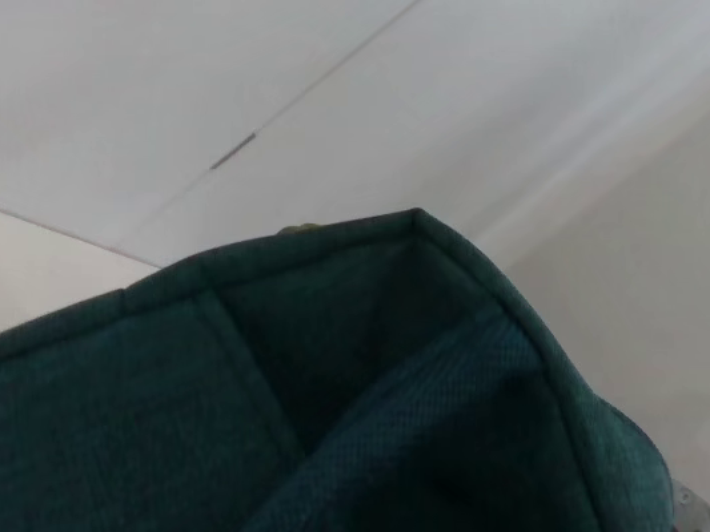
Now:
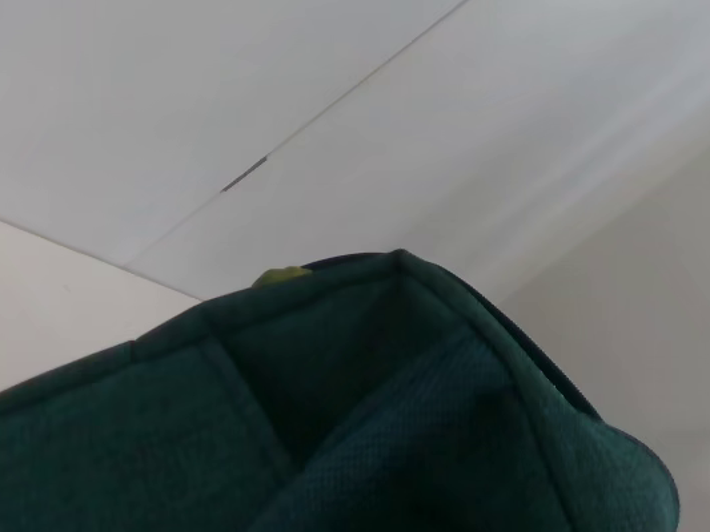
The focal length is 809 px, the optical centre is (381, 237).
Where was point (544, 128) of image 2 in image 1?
[540, 98]
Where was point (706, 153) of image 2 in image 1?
[704, 121]
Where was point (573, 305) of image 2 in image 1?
[570, 276]
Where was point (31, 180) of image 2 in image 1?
[10, 161]
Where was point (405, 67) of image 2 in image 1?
[398, 37]
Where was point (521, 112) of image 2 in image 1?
[517, 82]
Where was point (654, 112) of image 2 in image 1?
[652, 80]
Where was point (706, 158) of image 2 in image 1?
[704, 126]
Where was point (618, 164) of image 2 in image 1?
[616, 133]
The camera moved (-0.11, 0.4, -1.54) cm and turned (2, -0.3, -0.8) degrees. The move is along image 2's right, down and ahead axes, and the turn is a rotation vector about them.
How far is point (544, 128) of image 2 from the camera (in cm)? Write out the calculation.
Match in image 1: (540, 98)
Lens distortion: small
Without the rotation = (540, 98) rotated by (-2, 0.3, 0.8) degrees = (545, 129)
Disparity in x = 545 - 544 = 1 px, too small to triangulate
Estimated depth ≈ 93.4 cm
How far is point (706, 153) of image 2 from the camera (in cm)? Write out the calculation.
Match in image 1: (704, 121)
Lens distortion: small
Without the rotation = (704, 121) rotated by (-2, 0.3, 0.8) degrees = (709, 154)
Disparity in x = 709 - 706 = 3 px, too small to triangulate
Estimated depth ≈ 161.4 cm
